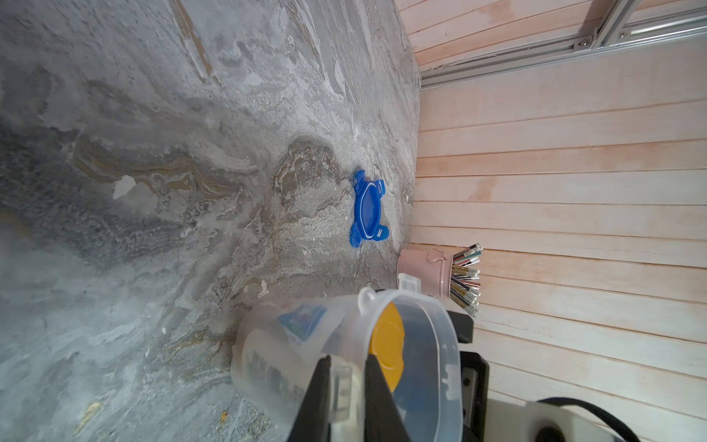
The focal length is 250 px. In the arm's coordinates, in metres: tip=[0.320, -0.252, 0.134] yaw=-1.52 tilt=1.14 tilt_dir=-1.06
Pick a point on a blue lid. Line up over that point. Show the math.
Blue lid: pixel (366, 229)
Going straight down, the gripper lands at: (175, 311)
Offset right in the picture: about 0.270 m
Offset up in the picture: about 0.030 m
Picture right, in the arm's axes = (cos(yaw), sin(yaw)) = (cos(-1.52), sin(-1.52)) = (0.051, -0.999)
Picture up, in the arm's axes = (-sin(yaw), cos(yaw)) = (0.999, 0.051)
Move = offset right * picture right + offset up * picture up = 0.270 * (0.051, -0.999) + 0.030 * (0.999, 0.051) = (0.044, -0.268) m
New position = tip + move = (0.320, -0.252) + (0.044, -0.268) = (0.364, -0.520) m
Length of the move = sqrt(0.044^2 + (-0.268)^2) = 0.272 m
Lined up to begin with (within 0.02 m)? 0.272 >= 0.02, so no
